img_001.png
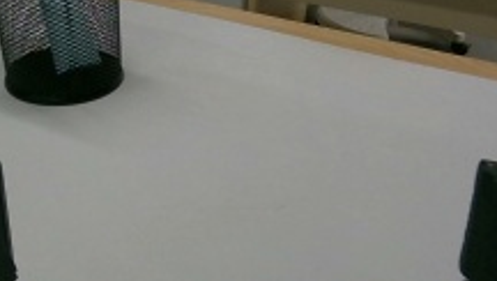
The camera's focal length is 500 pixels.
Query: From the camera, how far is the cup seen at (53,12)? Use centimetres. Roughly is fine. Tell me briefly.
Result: Around 29 cm.
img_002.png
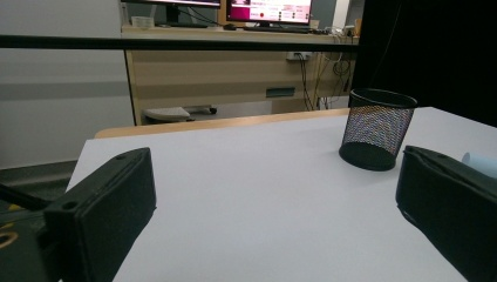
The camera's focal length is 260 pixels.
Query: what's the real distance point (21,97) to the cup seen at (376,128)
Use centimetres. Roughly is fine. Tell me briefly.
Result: About 148 cm apart.
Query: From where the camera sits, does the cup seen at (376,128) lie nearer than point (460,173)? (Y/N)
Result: N
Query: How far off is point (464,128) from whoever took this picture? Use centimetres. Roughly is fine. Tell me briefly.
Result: It's roughly 54 cm from the lens.
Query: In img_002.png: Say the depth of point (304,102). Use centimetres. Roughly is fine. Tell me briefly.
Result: 180 cm from the camera.
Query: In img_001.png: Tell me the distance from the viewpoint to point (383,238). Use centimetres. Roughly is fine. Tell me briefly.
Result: Maybe 24 cm.
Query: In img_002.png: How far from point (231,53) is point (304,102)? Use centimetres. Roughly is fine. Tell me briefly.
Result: I get 64 cm.
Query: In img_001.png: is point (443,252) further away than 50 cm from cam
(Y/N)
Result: N
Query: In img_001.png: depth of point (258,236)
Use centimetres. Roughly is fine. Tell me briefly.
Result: Point (258,236) sits about 23 cm away.
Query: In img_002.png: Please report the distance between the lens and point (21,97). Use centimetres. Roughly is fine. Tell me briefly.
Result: Estimated at 116 cm.
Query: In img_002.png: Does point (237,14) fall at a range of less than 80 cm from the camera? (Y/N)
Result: N
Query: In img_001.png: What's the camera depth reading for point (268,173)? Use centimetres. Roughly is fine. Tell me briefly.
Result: 28 cm from the camera.
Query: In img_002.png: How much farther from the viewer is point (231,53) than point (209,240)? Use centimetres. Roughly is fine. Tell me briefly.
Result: 122 cm.
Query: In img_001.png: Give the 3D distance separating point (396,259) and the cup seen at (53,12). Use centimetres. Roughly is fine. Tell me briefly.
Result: I'd say 23 cm.
